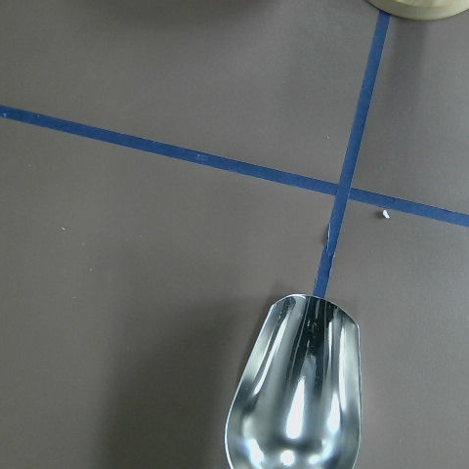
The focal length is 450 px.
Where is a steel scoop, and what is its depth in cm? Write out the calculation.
Location: (295, 412)
Edge pixels: (239, 382), (360, 382)
Size in pixels = 360 - 239 = 121 px
Actual size: about 9.2 cm
Depth = focal length * actual size / size in pixels = 450 * 9.2 / 121 = 34.2 cm
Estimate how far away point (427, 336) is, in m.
0.37
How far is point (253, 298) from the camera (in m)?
0.37
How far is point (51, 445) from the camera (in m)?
0.35
